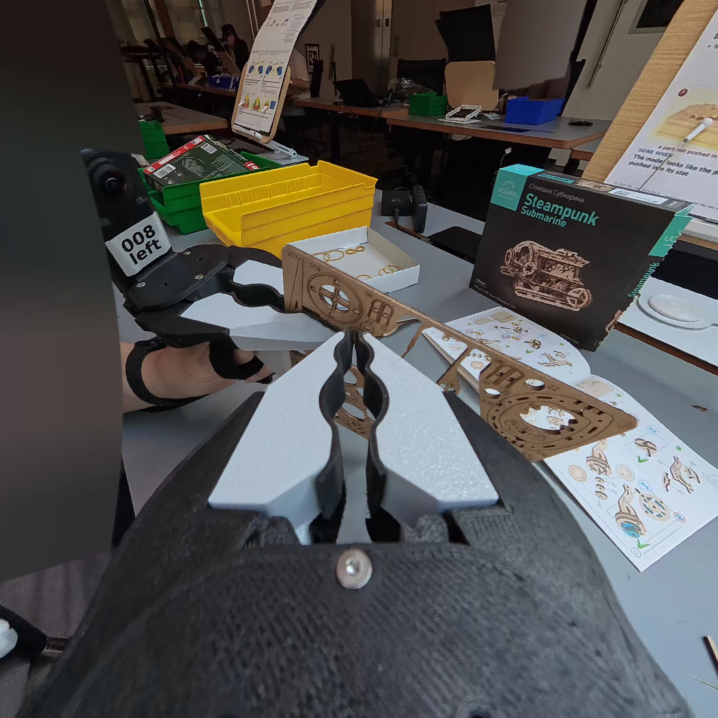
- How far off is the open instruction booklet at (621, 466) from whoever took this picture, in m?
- About 0.278 meters from the camera.
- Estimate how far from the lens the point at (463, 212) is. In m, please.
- Roughly 2.306 meters from the viewpoint.
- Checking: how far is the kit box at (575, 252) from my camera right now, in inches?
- Its depth is about 13.6 inches.
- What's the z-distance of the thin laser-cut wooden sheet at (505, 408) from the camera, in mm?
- 139 millimeters or so.
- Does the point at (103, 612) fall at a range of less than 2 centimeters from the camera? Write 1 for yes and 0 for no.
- 0
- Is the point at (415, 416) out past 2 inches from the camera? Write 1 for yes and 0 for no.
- 1
